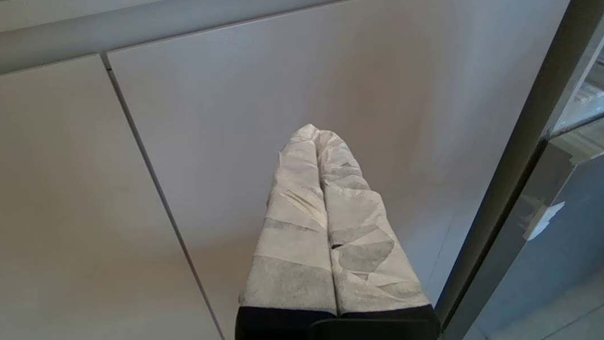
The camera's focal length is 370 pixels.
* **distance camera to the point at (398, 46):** 33.5cm
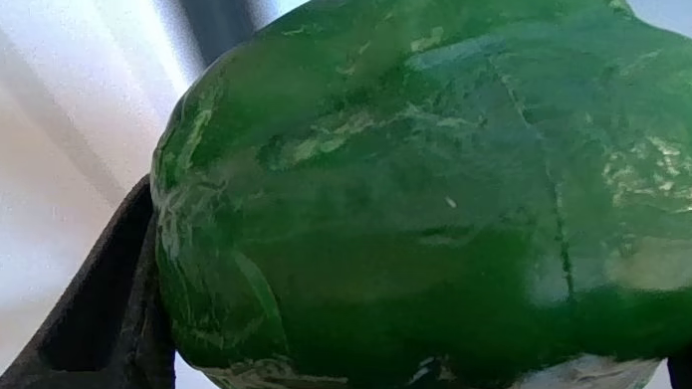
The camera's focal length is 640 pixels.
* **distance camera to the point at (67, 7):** 25.3cm
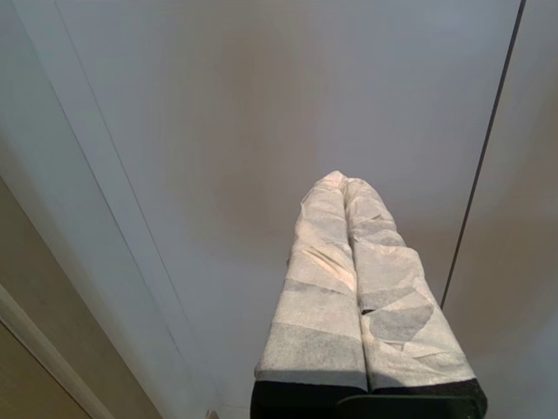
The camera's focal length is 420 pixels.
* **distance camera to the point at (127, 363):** 72.9cm
